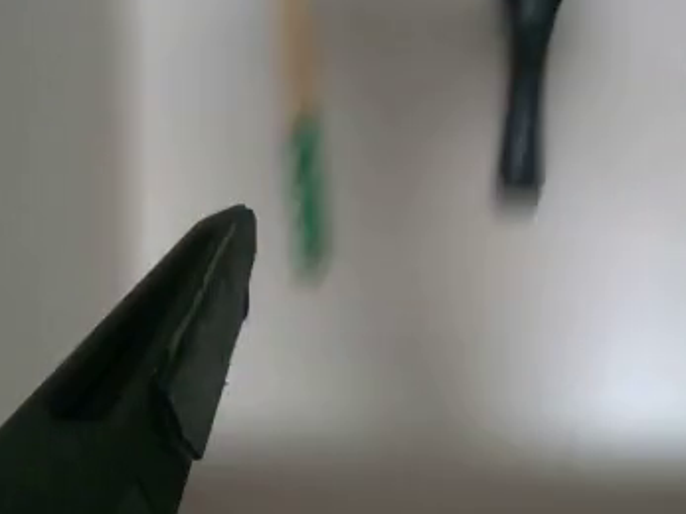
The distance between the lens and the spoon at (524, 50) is 0.274 m.
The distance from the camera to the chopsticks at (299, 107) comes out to 0.310 m.
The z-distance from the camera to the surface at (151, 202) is 0.331 m.
